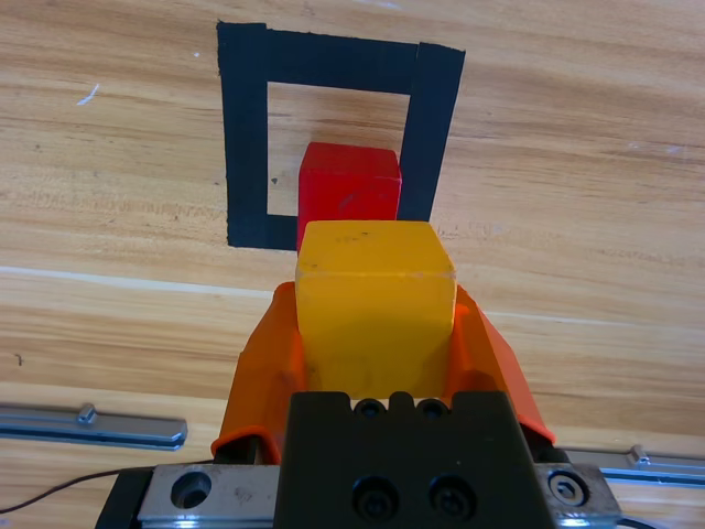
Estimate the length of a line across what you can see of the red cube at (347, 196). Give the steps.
Actual size ≈ 3.9 cm
Edge pixels: (299, 195), (399, 199)
Size in the image = sqrt((399 - 299)^2 + (199 - 195)^2) = 100 px
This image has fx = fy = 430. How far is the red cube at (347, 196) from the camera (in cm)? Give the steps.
Distance from the camera = focal length * actual size / size in the image = 430 * 3.9 / 100 = 16.8 cm
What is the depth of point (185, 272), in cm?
23.8
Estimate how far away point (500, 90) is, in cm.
18.7
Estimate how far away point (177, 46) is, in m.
0.179
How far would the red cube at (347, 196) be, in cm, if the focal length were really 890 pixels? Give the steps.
Distance from the camera = focal length * actual size / size in the image = 890 * 3.9 / 100 = 34.7 cm
